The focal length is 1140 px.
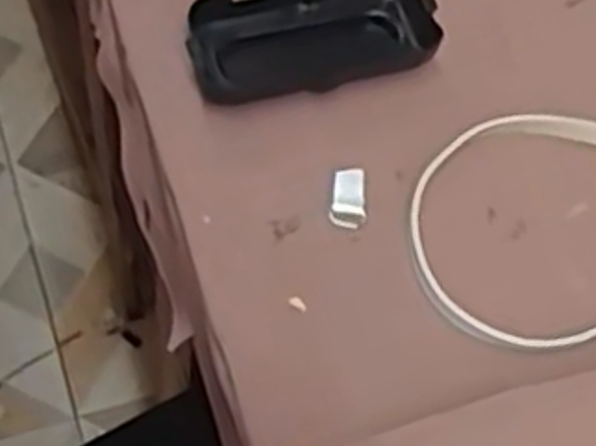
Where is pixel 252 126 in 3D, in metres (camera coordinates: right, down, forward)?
(-0.020, -0.043, 0.513)

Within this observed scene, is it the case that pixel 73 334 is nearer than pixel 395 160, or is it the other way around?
pixel 395 160

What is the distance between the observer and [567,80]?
21.11 inches

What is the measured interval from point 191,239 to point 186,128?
55 millimetres

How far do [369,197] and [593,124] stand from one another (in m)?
0.112

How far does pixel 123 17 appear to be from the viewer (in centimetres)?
54.5

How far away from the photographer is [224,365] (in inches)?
18.52

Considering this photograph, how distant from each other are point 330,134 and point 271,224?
0.168 ft

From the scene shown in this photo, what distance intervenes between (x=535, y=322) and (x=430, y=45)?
0.137m

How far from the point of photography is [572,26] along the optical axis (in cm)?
55.6

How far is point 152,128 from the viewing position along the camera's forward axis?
521mm

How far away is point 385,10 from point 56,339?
733 mm

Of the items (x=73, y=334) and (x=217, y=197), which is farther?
(x=73, y=334)

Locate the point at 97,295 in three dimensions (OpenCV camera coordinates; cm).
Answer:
(-20.6, 7.4, 118.7)

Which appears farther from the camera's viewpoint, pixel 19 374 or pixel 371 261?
pixel 19 374

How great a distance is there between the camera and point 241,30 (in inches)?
20.76

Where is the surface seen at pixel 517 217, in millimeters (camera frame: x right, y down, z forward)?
(98, -2, 506)

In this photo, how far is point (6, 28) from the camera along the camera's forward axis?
4.356ft

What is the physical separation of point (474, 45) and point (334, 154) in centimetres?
9.2

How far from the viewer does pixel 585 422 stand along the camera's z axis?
439mm

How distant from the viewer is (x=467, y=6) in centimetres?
55.0
